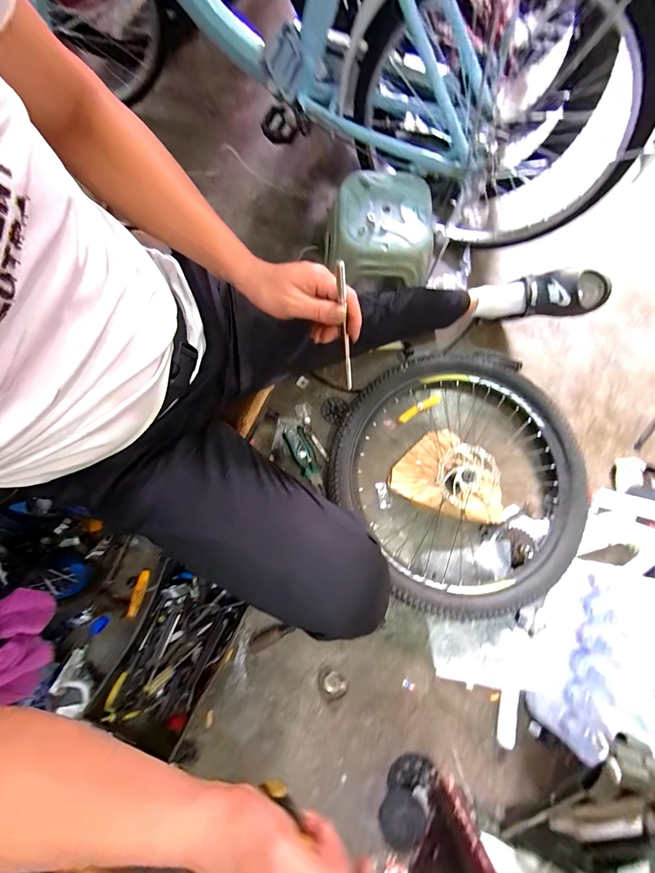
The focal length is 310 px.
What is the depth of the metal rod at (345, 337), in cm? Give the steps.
Edge pixels: (339, 260), (351, 390)
True span ≈ 16.0 cm
Apparent span = √((351 - 339)² + (390 - 260)²) = 131 px
Distance = focal length × true span / apparent span = 310 × 16.0 / 131 = 37.9 cm
